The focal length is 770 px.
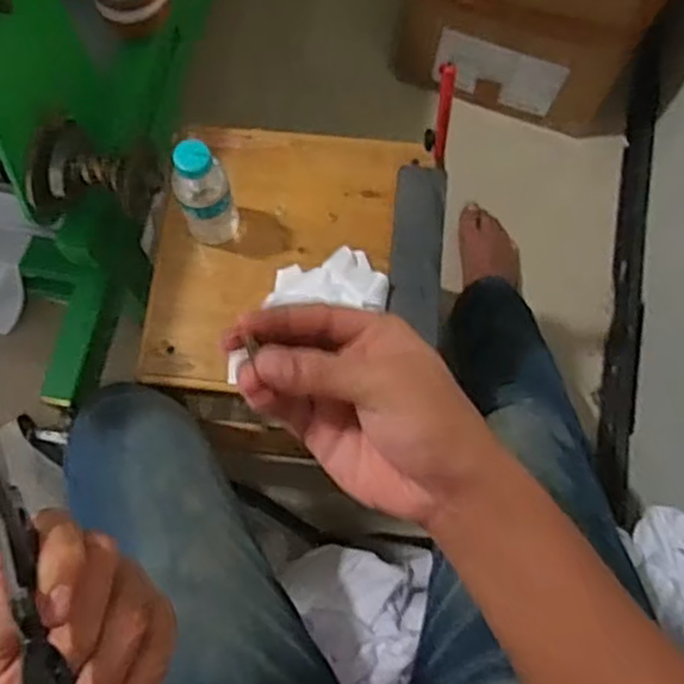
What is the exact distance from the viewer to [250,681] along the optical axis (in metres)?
0.57

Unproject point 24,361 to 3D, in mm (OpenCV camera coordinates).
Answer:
(-517, 31, 1225)

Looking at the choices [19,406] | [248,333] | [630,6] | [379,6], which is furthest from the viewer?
[379,6]

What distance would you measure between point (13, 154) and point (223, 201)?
19.7cm

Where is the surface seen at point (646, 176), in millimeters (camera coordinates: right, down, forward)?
(516, -284, 1323)

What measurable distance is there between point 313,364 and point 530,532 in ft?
0.45

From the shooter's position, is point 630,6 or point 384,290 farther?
point 630,6

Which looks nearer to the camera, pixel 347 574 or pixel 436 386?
pixel 436 386

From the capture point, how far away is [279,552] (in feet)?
3.46

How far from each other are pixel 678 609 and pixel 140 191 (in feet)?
2.44

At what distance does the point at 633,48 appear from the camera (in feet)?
3.83

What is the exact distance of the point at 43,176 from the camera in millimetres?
718

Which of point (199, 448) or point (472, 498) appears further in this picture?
point (199, 448)

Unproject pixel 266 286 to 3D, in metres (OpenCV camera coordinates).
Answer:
(-0.075, -0.055, 0.753)

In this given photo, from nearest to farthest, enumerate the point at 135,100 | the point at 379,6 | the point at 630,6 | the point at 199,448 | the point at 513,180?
the point at 199,448, the point at 135,100, the point at 630,6, the point at 513,180, the point at 379,6

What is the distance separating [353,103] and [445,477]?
5.392ft

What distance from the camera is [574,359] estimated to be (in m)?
1.29

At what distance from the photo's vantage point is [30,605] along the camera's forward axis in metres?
0.28

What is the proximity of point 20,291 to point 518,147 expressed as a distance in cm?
89.1

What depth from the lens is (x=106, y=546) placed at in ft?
1.03

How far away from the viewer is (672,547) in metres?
0.81

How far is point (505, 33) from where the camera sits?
47.81 inches

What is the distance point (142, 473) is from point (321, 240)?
11.09 inches
